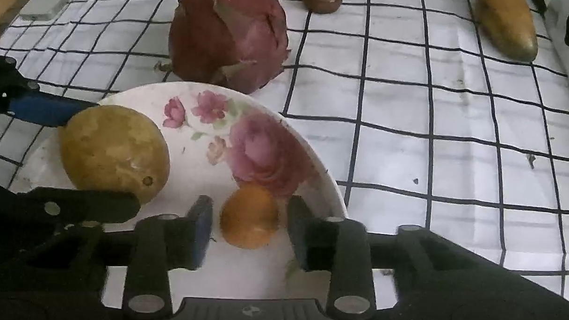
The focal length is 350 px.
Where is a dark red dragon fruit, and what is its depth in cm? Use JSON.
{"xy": [227, 35], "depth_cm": 18.2}
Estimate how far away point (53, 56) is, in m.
0.297
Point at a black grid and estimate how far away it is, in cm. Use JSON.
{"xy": [419, 121], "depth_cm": 19.7}
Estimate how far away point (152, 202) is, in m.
0.191
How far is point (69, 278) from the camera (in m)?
0.060
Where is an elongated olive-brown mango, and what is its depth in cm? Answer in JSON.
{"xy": [506, 19], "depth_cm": 20.1}
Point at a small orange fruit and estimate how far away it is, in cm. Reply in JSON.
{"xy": [249, 216], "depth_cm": 14.1}
